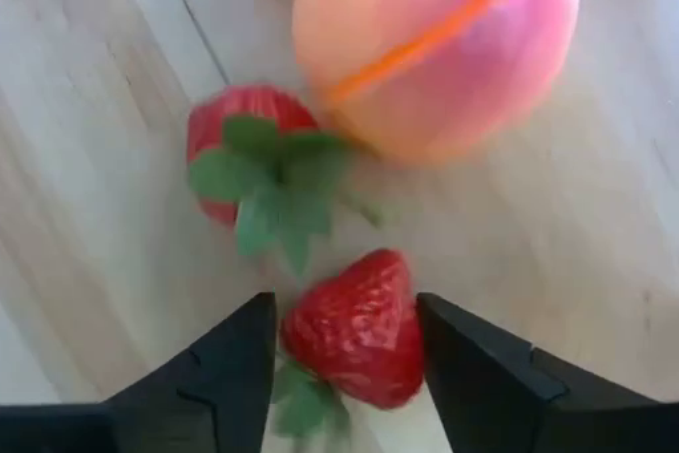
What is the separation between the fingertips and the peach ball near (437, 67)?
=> 6.1cm.
